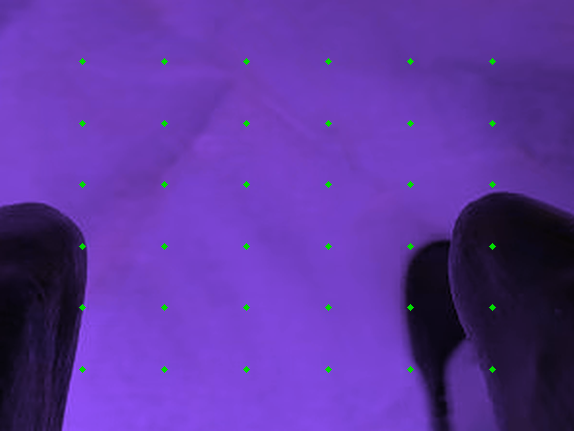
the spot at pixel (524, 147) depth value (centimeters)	63.9
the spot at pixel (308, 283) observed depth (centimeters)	65.1
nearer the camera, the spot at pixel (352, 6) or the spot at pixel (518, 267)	spot at pixel (518, 267)
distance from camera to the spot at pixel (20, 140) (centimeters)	66.3
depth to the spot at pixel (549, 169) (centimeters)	63.9
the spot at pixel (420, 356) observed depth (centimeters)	64.2
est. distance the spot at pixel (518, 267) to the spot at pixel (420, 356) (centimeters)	56.8
